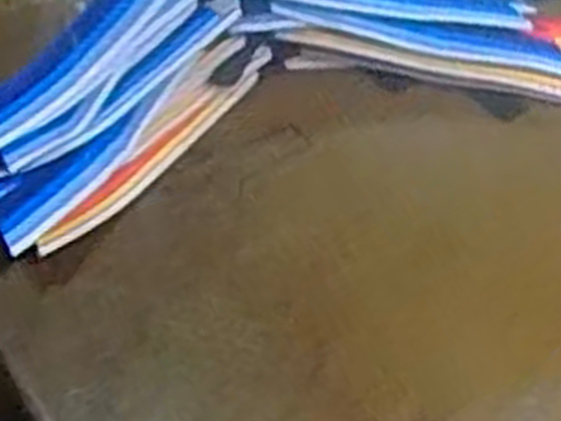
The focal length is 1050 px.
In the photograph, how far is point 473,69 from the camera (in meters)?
0.593

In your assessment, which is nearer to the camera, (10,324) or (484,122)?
(10,324)

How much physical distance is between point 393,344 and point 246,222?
0.113 metres

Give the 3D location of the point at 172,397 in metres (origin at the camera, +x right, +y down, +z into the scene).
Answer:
(-0.049, 0.085, 0.486)

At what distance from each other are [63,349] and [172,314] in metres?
0.053

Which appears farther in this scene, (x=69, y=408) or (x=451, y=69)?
(x=451, y=69)

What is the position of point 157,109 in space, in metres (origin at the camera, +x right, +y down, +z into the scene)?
(-0.070, -0.058, 0.601)

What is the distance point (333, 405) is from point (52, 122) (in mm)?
229

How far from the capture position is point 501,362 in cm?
46.8

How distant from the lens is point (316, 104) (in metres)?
0.605

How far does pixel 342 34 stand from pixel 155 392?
0.837 ft

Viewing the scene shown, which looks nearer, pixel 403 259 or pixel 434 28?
pixel 403 259

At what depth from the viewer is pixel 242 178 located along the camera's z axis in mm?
579

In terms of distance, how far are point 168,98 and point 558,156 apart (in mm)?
222

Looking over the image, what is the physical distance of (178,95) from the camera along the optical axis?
61.1 centimetres

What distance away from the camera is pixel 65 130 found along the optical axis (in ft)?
1.908

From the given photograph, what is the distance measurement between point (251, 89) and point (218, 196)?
84 millimetres

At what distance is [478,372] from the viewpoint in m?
0.468

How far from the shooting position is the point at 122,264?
53.9cm

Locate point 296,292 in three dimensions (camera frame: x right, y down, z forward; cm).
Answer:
(0.8, 4.0, 51.2)

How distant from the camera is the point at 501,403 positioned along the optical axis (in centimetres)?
45.5
